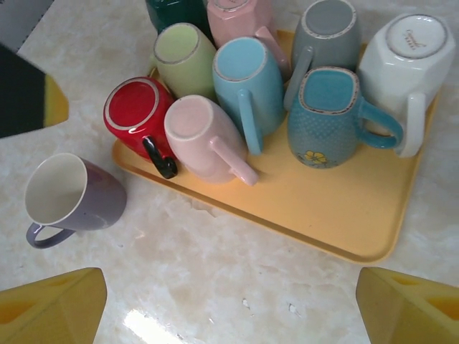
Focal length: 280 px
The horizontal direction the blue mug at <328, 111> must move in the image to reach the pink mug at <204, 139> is left.
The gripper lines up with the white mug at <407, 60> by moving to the right.
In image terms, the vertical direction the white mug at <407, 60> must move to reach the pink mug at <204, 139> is down.
